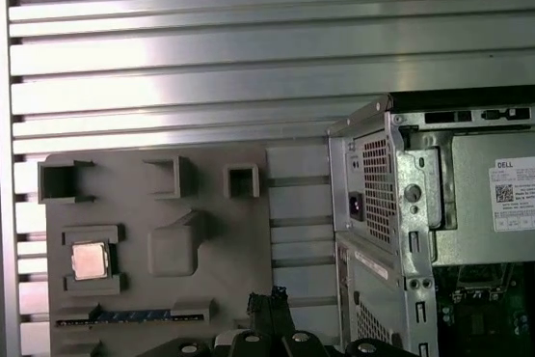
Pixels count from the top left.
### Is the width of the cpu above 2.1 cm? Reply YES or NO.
YES

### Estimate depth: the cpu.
35.8 cm

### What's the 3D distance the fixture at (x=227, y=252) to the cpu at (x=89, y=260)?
13.1 cm

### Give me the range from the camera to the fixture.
37.3 cm

